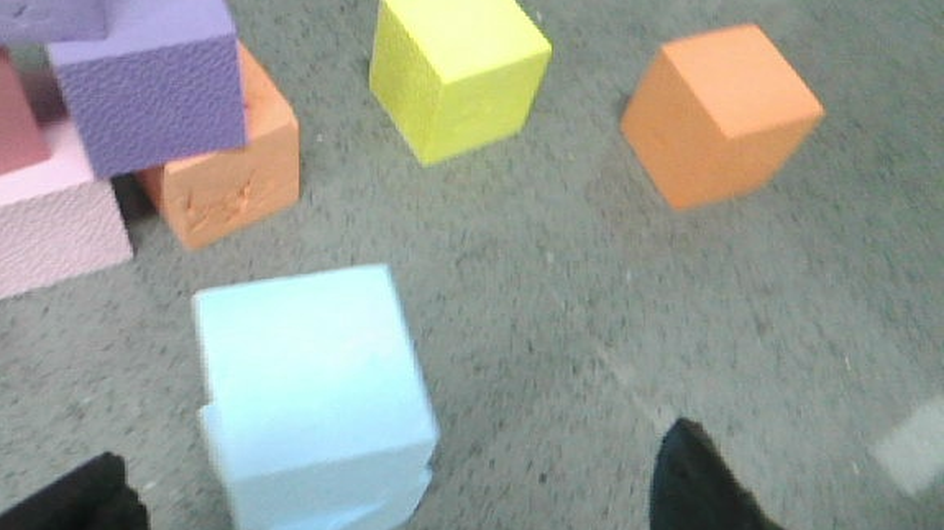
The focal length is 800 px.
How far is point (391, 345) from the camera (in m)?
0.233
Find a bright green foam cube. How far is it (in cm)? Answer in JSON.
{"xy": [460, 58], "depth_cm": 37.1}
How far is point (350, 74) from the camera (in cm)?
43.6
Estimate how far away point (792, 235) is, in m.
0.433
